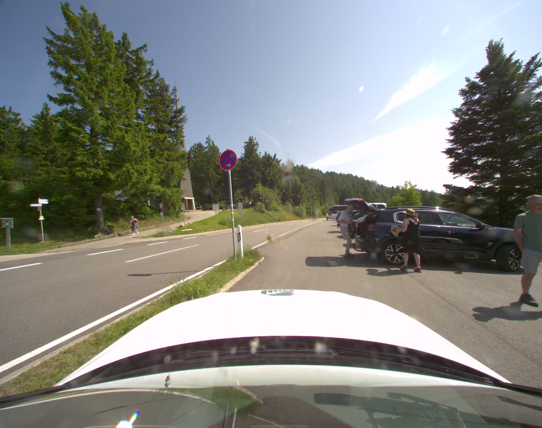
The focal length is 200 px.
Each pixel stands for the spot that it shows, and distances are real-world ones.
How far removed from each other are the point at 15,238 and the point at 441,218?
1003 inches

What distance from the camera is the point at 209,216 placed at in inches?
1292

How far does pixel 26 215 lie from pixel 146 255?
16.4 metres

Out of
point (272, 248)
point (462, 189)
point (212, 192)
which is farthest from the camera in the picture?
point (212, 192)

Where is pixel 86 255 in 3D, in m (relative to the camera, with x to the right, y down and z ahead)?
(-7.99, 1.80, 8.60)

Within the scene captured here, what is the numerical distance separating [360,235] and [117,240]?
18.3 m

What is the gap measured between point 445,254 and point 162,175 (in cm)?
2683

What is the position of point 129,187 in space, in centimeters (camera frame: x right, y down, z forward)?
(-1225, -206, 1706)

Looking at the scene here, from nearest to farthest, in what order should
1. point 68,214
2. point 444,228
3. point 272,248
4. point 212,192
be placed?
1. point 444,228
2. point 272,248
3. point 68,214
4. point 212,192

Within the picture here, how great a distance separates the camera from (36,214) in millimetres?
16117

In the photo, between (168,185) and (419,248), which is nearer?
(419,248)

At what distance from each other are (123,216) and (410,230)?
24.5m

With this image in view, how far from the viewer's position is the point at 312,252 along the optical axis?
25.1 ft

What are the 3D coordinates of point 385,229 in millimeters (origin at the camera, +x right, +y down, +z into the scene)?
(3153, 481, 5790)

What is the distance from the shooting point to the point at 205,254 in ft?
25.5

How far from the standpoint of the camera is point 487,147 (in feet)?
36.5

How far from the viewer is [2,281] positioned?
5.03 meters

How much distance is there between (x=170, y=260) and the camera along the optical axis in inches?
273

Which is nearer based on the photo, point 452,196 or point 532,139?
point 532,139

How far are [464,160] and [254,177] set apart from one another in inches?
2069

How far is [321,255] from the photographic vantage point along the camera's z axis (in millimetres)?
7084

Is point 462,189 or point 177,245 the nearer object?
point 177,245

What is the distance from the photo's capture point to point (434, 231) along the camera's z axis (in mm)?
5589
